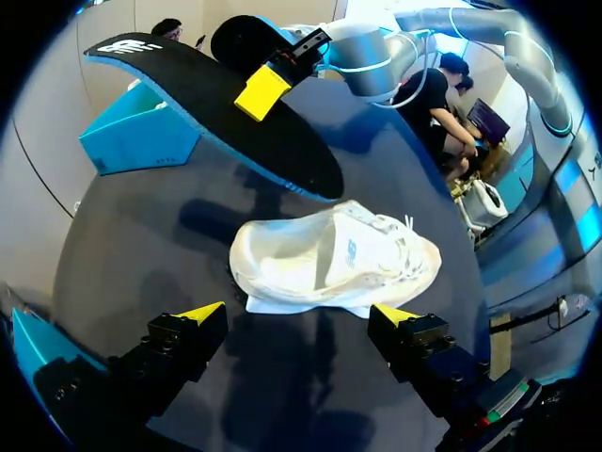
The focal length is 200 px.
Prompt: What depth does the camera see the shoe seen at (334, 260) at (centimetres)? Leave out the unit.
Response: 16.2

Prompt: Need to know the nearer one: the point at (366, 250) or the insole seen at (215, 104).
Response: insole seen at (215, 104)

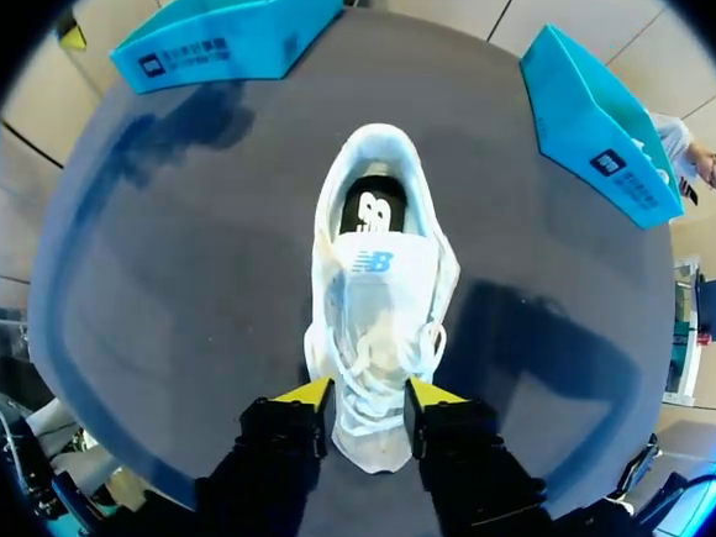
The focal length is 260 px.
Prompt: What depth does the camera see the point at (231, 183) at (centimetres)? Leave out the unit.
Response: 26.8

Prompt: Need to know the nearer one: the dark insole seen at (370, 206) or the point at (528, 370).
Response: dark insole seen at (370, 206)

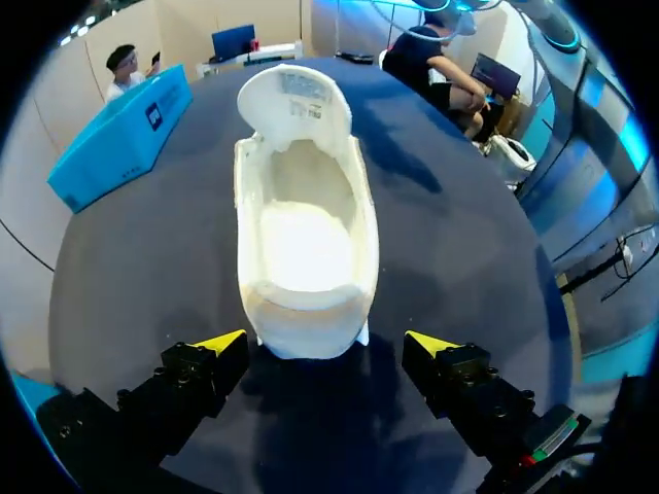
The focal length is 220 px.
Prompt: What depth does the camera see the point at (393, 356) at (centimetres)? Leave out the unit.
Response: 17.1

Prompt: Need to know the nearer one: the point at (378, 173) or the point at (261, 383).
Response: point at (261, 383)

